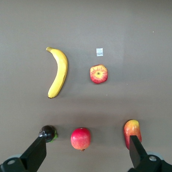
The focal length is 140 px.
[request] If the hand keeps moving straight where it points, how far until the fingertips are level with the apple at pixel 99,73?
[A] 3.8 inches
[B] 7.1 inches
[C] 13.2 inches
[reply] [C] 13.2 inches
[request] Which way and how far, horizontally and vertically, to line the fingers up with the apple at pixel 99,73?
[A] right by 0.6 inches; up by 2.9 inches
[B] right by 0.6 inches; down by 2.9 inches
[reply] [A] right by 0.6 inches; up by 2.9 inches
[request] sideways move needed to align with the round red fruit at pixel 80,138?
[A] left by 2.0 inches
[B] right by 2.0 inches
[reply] [A] left by 2.0 inches
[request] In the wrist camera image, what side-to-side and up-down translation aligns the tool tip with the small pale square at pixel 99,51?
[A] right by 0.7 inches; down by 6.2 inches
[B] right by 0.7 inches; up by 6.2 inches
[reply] [B] right by 0.7 inches; up by 6.2 inches
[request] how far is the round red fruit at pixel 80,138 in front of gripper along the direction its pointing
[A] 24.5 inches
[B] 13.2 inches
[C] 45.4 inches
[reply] [B] 13.2 inches
